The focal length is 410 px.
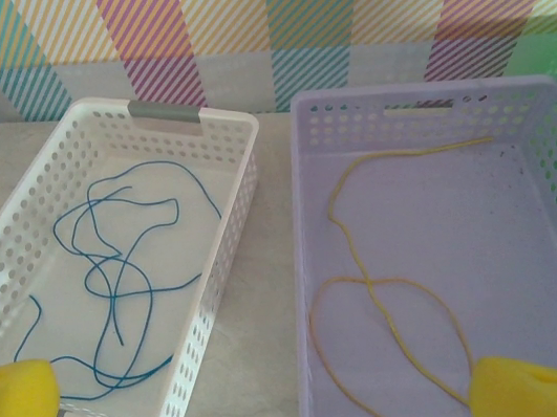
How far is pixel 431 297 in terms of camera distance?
0.373 metres

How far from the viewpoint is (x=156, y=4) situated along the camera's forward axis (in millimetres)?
424

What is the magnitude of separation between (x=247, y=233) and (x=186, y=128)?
126mm

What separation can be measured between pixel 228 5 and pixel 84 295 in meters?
0.327

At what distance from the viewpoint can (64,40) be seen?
45.8cm

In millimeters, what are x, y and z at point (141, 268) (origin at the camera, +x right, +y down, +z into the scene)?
(-139, 61, 407)

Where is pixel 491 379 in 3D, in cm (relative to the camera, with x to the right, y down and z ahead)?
(4.5, 3.6, 8.7)

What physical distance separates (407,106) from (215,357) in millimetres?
307

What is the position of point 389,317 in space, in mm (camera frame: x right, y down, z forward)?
(97, 96, 360)

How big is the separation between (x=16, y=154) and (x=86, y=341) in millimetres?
292

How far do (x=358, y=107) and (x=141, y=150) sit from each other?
24.6 centimetres

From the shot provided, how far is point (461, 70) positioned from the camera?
486 millimetres

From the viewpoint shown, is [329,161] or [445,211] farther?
[329,161]

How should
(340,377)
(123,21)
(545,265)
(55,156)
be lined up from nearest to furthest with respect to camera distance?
(340,377), (545,265), (55,156), (123,21)

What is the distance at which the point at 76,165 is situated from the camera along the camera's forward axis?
17.37 inches

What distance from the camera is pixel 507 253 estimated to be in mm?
392

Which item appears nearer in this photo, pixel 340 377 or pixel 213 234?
pixel 340 377

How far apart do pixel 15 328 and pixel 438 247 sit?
0.413 m

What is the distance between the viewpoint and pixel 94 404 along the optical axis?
338 millimetres

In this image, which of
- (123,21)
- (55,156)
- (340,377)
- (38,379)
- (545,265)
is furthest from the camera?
(123,21)

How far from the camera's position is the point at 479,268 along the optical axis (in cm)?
38.5

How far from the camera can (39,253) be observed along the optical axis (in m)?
0.404

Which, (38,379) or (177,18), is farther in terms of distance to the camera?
(177,18)
